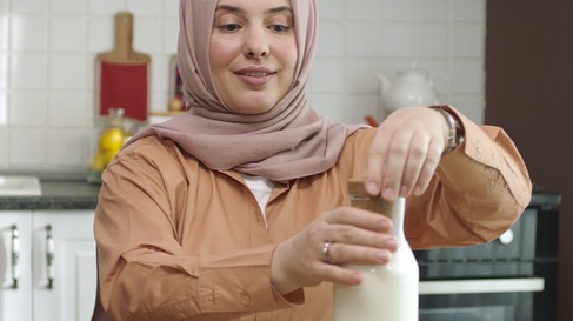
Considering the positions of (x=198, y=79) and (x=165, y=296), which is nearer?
(x=165, y=296)

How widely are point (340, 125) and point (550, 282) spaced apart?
126 centimetres

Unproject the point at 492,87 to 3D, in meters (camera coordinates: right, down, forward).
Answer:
(0.68, -0.24, 3.37)

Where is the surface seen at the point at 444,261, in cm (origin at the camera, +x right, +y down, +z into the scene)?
(42, 27, 270)

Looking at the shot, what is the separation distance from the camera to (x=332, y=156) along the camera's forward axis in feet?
5.40

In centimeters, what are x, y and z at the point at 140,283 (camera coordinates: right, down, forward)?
(-18, 15, 126)

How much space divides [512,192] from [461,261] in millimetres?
1366

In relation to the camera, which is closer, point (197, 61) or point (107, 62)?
point (197, 61)

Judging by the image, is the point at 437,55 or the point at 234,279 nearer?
the point at 234,279

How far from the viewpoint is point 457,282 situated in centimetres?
270

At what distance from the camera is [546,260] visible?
2766mm

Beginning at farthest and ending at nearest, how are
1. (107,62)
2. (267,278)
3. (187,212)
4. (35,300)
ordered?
(107,62) → (35,300) → (187,212) → (267,278)

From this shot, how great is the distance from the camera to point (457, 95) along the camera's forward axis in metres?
3.40

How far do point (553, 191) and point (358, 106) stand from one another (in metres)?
0.70

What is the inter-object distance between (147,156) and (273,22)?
0.29 meters

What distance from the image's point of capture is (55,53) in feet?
10.2

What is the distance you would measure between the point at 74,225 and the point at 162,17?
88 centimetres

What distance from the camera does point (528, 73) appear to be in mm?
3130

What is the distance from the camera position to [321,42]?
3.30 metres

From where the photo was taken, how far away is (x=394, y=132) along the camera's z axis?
109 cm

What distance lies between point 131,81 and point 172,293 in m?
1.98

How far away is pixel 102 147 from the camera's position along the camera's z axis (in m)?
2.91

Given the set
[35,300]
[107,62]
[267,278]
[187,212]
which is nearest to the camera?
[267,278]
